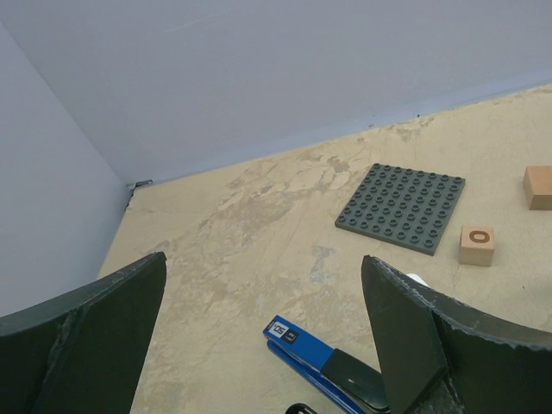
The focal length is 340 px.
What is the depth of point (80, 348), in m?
0.084
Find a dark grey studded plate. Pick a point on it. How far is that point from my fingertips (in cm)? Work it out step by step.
Where the fingertips would meet: pixel (262, 265), depth ~ 14.8 cm
Dark grey studded plate: pixel (401, 207), depth ~ 42.9 cm
Forward = object depth - fingertip depth = 42.9 - 14.8 = 28.1 cm
Right of the fingertips ~ 16.2 cm
Down from the fingertips ~ -2.7 cm
Distance = sqrt(forward**2 + right**2 + down**2) = sqrt(28.1**2 + 16.2**2 + (-2.7)**2) = 32.5 cm
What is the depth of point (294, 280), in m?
0.410
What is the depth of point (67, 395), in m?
0.079
